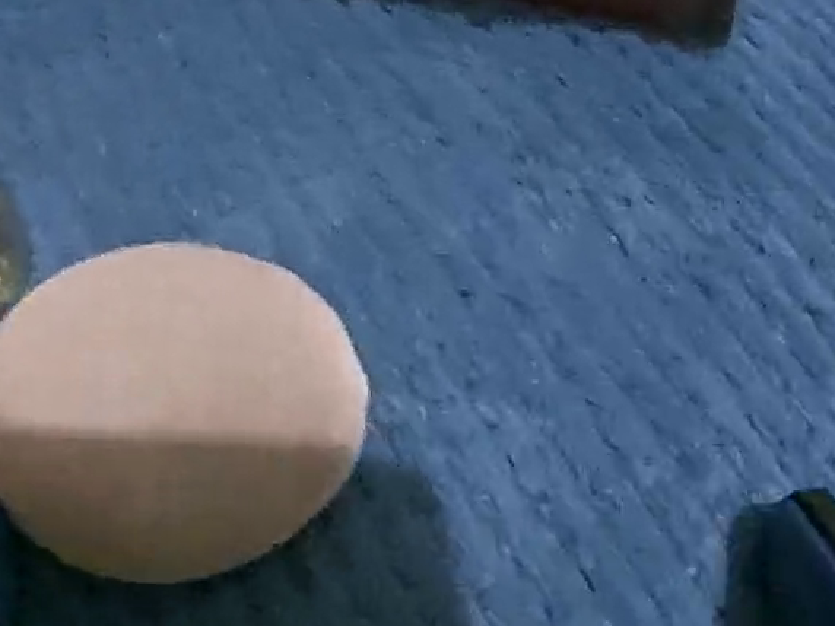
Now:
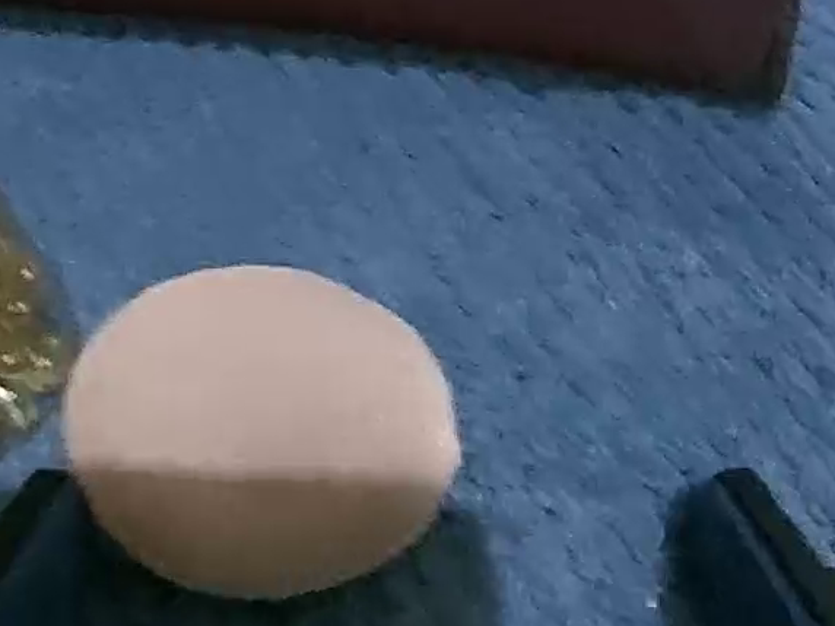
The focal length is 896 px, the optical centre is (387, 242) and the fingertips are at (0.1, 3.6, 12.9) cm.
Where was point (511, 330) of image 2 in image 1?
[455, 249]
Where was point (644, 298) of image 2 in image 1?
[587, 221]
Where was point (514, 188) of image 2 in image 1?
[460, 115]
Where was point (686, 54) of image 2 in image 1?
out of view
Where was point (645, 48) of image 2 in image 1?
out of view
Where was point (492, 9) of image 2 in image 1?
out of view
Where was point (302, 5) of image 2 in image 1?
out of view
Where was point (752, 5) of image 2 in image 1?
out of view
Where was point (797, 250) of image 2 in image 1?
[740, 179]
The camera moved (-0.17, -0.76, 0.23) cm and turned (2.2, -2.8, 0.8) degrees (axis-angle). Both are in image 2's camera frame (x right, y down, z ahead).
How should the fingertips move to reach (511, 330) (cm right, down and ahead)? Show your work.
Same point in image 1: (455, 249)
Lens distortion: small
Corrected for the turn = (455, 249) rotated by (-2.2, 2.8, -0.8) degrees = (500, 282)
Disparity in y = 282 - 330 = -48 px
Pixels from centre = 282 - 242 = 40 px
Depth = (focal length · move down - pixels from centre · move ahead) / disparity = (896 · (-0.76) - 40 · 0.23) / (-48) = (-680.96 - 9.2) / (-48) = -690.16 / (-48) = 14.4 cm
Right of the camera = (x - centre x) · depth / focal length = (511 - 387) · 14.4 / 896 = 2.0 cm
Down from the camera = (y - centre y) · depth / focal length = (330 - 242) · 14.4 / 896 = 1.4 cm
Offset = (right, down, depth) - fingertips = (2.0, 1.4, 14.4) - (0.1, 3.6, 12.9) = (1.9, -2.2, 1.5) cm
Between the fingers? no
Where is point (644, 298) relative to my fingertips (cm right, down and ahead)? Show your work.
Same point in image 1: (587, 221)
Lens distortion: small
Corrected for the turn = (587, 221) rotated by (-2.2, 2.8, -0.8) degrees = (633, 252)
Disparity in y = 252 - 298 = -46 px
Pixels from centre = 252 - 242 = 10 px
Depth = (focal length · move down - pixels from centre · move ahead) / disparity = (896 · (-0.76) - 10 · 0.23) / (-46) = (-680.96 - 2.3) / (-46) = -683.26 / (-46) = 14.9 cm
Right of the camera ≈ 4.4 cm
Down from the camera ≈ 1.0 cm
Offset = (right, down, depth) - fingertips = (4.4, 1.0, 14.9) - (0.1, 3.6, 12.9) = (4.3, -2.6, 2.0) cm
Between the fingers? no
